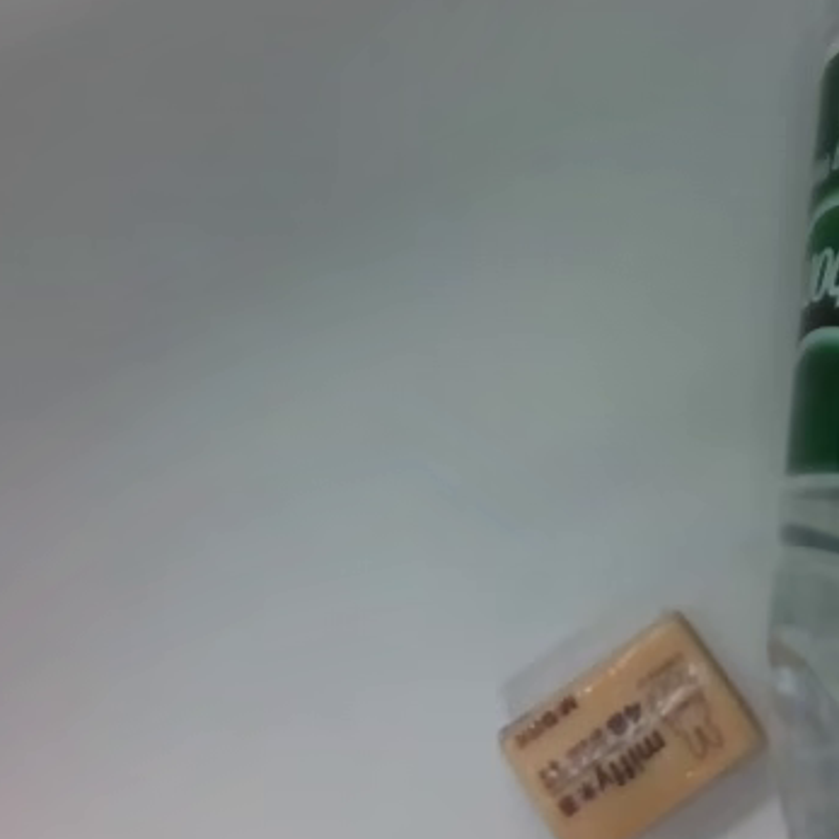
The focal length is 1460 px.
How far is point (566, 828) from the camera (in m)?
0.211
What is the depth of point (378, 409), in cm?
23.4
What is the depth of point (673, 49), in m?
0.236
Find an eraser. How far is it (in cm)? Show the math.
Location: (651, 726)
Opposite edges: (537, 806), (723, 676)
Size in the image = sqrt((723 - 537)^2 + (806 - 676)^2) = 227 px
Physical size: about 3.3 cm
Distance from the camera = focal length * physical size / size in the image = 1460 * 3.3 / 227 = 21.2 cm
